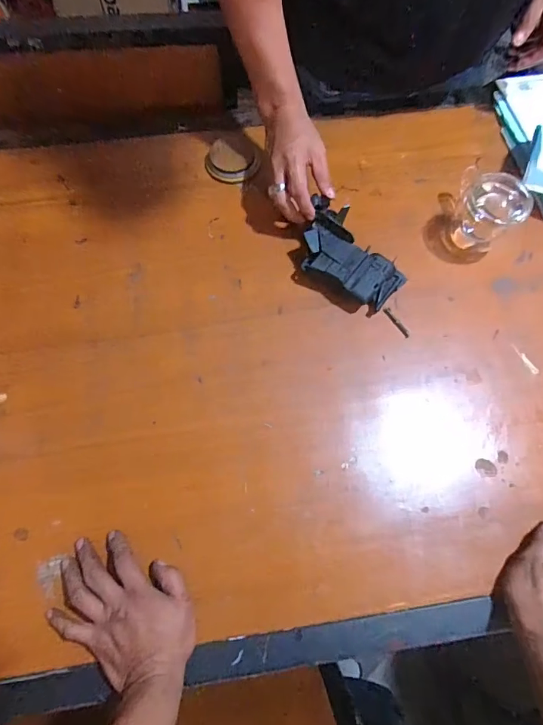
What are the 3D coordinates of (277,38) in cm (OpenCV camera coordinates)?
(0.7, -42.3, 56.2)

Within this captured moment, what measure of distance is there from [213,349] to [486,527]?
1.317ft

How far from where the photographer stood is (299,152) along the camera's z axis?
0.568 metres

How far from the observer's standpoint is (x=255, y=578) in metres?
0.490

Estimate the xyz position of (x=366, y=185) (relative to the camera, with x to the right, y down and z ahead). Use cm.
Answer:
(15.4, -28.7, 69.8)

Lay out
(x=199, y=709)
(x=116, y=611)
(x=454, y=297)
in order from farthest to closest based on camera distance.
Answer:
(x=454, y=297)
(x=199, y=709)
(x=116, y=611)

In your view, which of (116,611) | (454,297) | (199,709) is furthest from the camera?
(454,297)

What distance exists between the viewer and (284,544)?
1.644 ft

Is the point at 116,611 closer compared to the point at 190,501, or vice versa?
the point at 116,611

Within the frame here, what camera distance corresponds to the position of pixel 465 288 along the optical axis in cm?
63.4

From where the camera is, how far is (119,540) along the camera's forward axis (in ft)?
1.599

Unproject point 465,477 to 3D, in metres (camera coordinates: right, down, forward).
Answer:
(0.241, 0.142, 0.533)

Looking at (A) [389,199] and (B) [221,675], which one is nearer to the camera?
(B) [221,675]

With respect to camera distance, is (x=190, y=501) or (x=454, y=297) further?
(x=454, y=297)

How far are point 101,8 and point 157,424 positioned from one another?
1.755 meters

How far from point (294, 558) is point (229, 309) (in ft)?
1.078

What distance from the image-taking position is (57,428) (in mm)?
551

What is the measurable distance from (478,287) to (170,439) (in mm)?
490

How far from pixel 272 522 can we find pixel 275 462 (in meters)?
0.069

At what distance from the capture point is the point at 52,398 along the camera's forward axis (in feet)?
1.846

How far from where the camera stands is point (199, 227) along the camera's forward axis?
2.128 feet

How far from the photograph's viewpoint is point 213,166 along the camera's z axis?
0.683 m

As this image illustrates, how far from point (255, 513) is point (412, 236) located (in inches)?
18.29
